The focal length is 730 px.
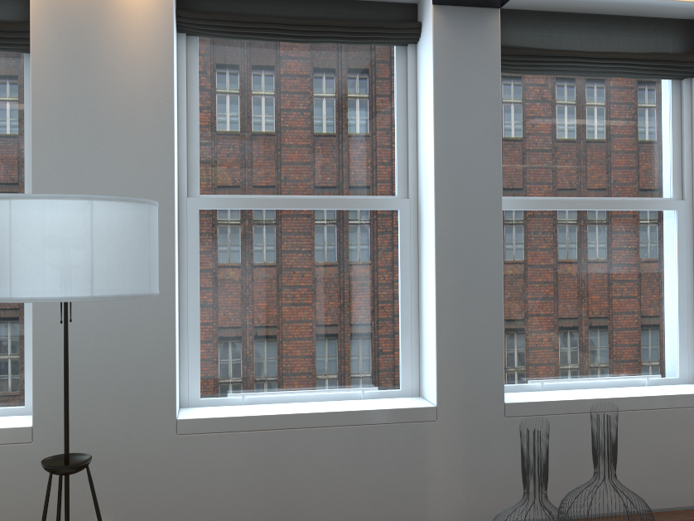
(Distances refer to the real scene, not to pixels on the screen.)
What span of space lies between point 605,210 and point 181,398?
9.21ft

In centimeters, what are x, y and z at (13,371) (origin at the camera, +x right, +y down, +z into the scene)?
(-179, 60, 397)

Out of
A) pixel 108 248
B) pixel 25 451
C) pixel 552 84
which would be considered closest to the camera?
pixel 108 248

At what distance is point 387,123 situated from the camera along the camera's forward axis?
172 inches

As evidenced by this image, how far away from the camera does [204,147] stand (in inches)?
165

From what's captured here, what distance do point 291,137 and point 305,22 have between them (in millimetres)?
648

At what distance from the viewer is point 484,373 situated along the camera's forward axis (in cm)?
410

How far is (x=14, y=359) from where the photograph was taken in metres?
3.97

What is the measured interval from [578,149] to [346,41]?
5.27 ft

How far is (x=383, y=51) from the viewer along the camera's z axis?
4.37 m

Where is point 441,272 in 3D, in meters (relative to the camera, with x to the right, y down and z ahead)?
(0.52, 0.07, 4.05)

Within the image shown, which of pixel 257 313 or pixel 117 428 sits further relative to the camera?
pixel 257 313

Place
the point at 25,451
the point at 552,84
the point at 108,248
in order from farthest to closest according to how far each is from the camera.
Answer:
the point at 552,84 > the point at 25,451 > the point at 108,248

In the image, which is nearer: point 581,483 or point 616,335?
point 581,483

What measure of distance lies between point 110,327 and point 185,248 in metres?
0.63

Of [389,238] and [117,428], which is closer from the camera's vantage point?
[117,428]

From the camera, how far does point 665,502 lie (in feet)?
14.1

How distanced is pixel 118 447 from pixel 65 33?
6.91 feet

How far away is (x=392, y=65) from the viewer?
4378mm

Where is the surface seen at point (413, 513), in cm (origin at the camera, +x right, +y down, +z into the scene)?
(36, 138, 403)

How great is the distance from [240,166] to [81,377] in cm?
143

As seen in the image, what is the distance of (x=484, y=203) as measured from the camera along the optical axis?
13.4 feet

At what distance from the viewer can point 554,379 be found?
4.49 metres
